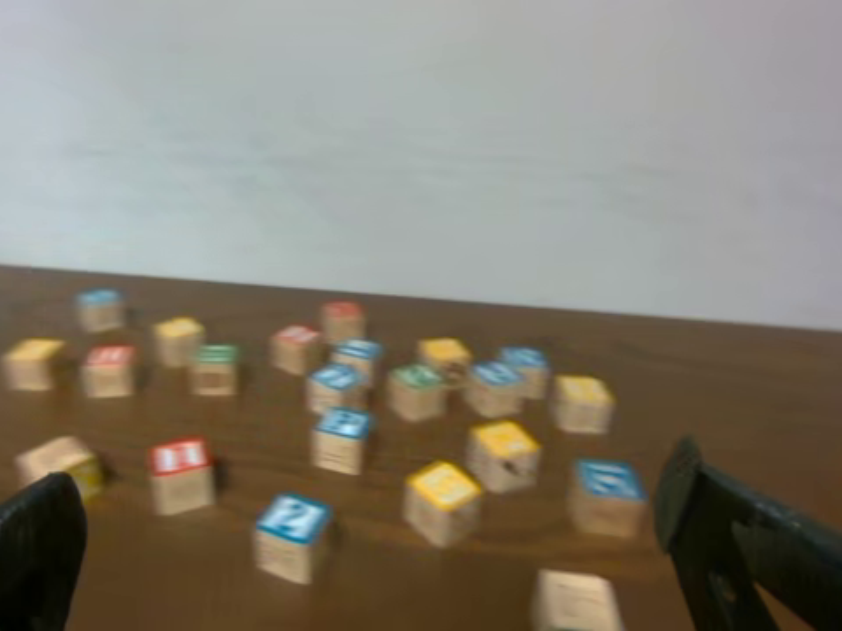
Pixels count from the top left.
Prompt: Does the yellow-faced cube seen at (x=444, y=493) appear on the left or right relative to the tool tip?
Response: The yellow-faced cube seen at (x=444, y=493) is positioned to the gripper's right.

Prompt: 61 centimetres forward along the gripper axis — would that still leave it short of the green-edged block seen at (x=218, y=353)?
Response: no

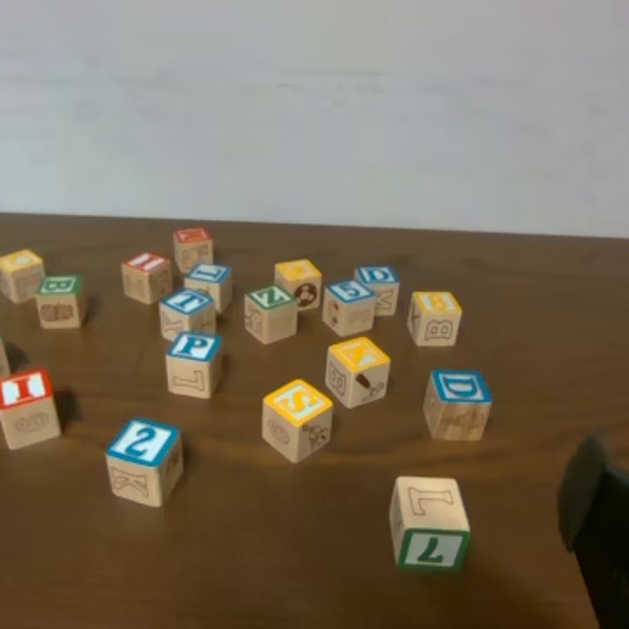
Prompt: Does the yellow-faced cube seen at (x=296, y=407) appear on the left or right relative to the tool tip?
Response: The yellow-faced cube seen at (x=296, y=407) is positioned to the gripper's right.

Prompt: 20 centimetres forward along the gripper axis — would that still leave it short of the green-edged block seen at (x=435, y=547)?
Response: no

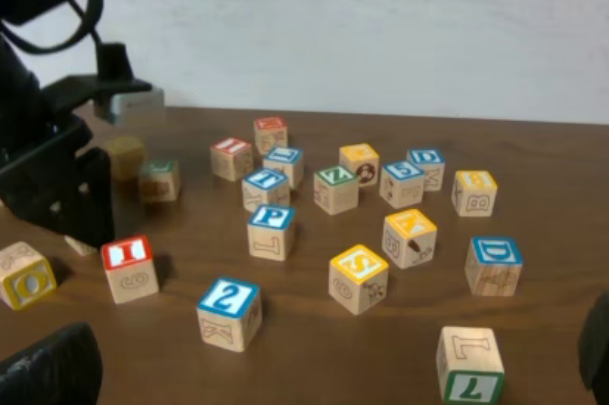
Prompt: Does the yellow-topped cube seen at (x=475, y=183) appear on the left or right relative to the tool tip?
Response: The yellow-topped cube seen at (x=475, y=183) is positioned to the gripper's right.

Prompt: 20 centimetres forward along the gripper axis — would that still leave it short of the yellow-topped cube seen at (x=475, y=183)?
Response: yes

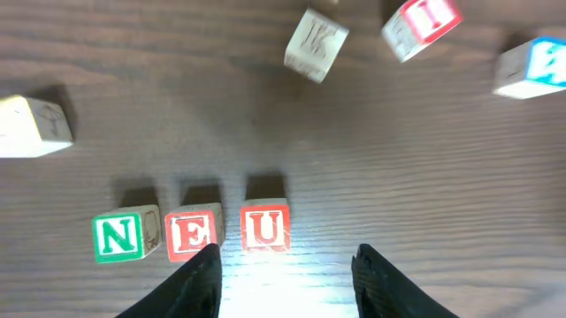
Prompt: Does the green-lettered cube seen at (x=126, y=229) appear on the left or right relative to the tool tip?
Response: The green-lettered cube seen at (x=126, y=229) is positioned to the gripper's left.

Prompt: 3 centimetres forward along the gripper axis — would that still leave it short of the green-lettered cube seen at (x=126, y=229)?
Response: yes

